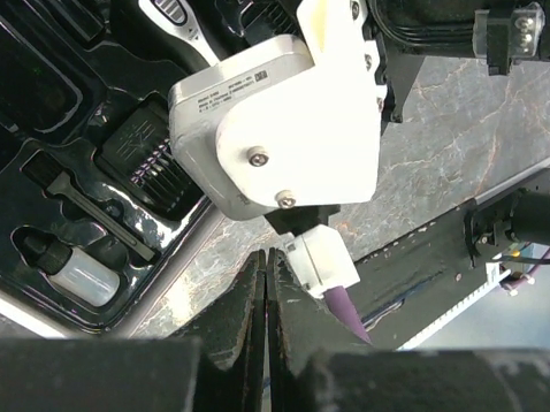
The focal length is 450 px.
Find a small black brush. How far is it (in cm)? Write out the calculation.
Location: (43, 167)
Edge pixels: (31, 159), (151, 260)
Size in the image = sqrt((151 - 31)**2 + (260 - 159)**2) = 157 px
Physical size ~ 8.1 cm
Depth = focal length * physical size / size in the image = 450 * 8.1 / 157 = 23.2 cm
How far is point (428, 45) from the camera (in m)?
0.150
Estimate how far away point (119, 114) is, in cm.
24.6
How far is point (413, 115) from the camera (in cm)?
44.4
